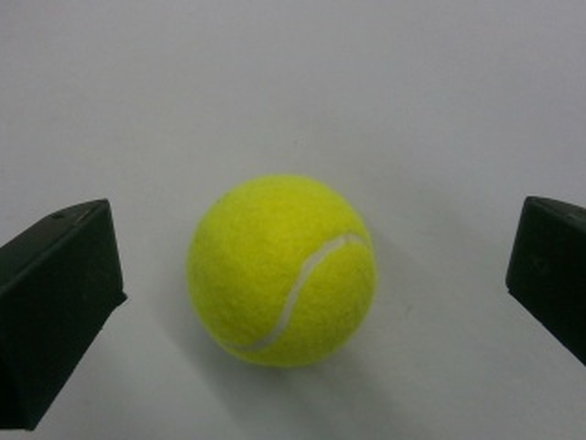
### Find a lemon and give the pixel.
not in this picture

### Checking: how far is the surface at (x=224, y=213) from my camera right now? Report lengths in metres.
approx. 0.129 m

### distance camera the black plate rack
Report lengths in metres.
not in the image

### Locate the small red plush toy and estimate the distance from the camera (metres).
small red plush toy not found

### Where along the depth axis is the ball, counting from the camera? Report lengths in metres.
approx. 0.116 m

